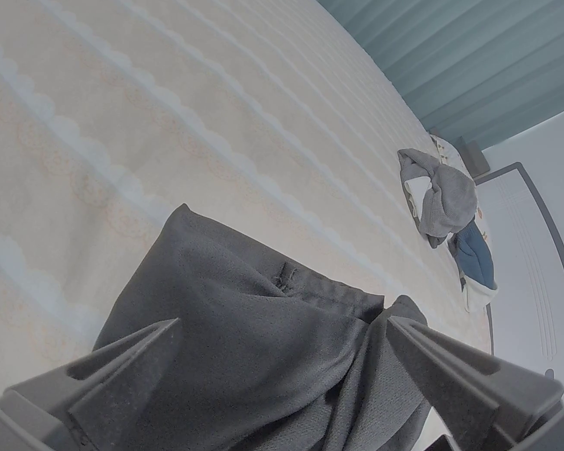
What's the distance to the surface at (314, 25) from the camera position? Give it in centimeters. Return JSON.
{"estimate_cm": 49.0}

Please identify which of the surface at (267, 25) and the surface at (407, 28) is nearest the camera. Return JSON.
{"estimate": "surface at (267, 25)"}

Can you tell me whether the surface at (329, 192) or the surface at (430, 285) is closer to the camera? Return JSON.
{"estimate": "surface at (329, 192)"}

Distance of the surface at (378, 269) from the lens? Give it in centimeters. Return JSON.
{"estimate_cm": 27.0}

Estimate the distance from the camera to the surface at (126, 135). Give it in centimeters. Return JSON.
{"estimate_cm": 12.8}

